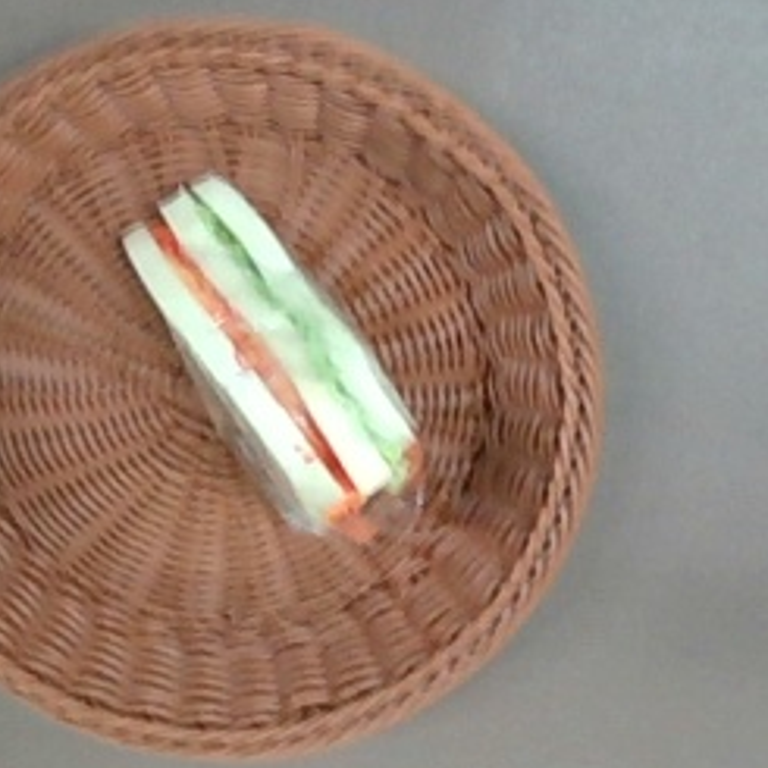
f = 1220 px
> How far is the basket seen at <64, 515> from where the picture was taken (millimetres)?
Around 525 millimetres.
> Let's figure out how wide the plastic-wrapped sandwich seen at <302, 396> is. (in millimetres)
Around 56 millimetres.
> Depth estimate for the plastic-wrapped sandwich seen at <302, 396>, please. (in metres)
Around 0.411 metres.
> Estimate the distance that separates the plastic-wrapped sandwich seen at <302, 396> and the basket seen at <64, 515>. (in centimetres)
Around 15.8 centimetres.
